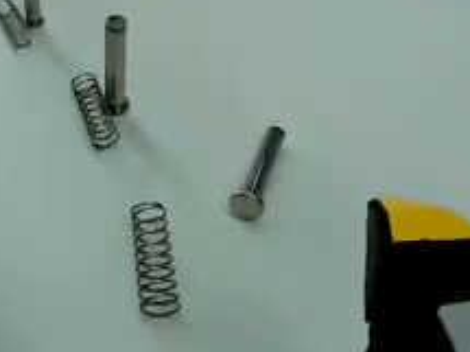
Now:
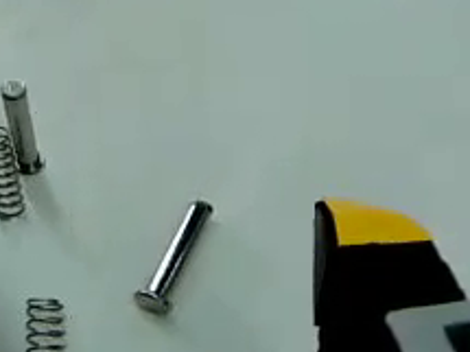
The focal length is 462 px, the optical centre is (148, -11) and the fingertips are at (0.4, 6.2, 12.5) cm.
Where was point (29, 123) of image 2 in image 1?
[122, 64]
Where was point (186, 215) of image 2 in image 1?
[266, 136]
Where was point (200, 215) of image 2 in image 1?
[276, 137]
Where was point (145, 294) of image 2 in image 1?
[241, 194]
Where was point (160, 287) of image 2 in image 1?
[252, 188]
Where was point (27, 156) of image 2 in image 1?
[116, 98]
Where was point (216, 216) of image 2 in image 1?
[287, 143]
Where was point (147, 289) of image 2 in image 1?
[243, 191]
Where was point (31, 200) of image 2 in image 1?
[122, 133]
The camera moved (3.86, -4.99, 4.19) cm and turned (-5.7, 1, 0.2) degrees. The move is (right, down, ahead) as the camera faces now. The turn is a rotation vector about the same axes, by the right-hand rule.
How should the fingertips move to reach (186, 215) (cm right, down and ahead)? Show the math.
In image 1: (266, 136)
Lens distortion: too large to triangulate
Depth by eye: about 19.4 cm
Right of the camera: about 1.8 cm
Down from the camera: about 10.4 cm
From the fingertips = (right, down, depth) - fingertips = (1.8, 10.4, 19.4) - (0.4, 6.2, 12.5) = (1.4, 4.2, 6.9) cm
If I closed now, would that point be between the fingertips? no
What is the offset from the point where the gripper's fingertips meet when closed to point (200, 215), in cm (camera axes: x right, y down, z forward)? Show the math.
In image 1: (276, 137)
Lens distortion: too large to triangulate
Depth by eye: about 19.4 cm
Right of the camera: about 2.4 cm
Down from the camera: about 10.4 cm
From the fingertips = (right, down, depth) - fingertips = (2.4, 10.4, 19.4) - (0.4, 6.2, 12.5) = (2.0, 4.2, 6.9) cm
If I closed now, would that point be between the fingertips? no
